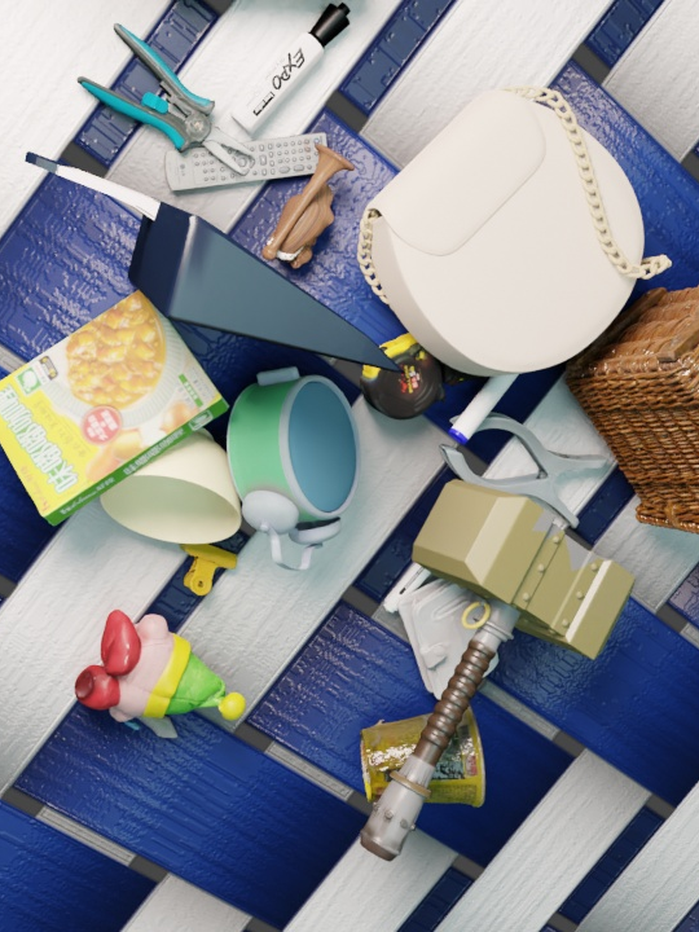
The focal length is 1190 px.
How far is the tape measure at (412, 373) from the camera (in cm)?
104.4
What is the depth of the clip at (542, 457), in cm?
110.6
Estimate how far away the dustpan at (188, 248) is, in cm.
87.5
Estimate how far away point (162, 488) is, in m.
0.962
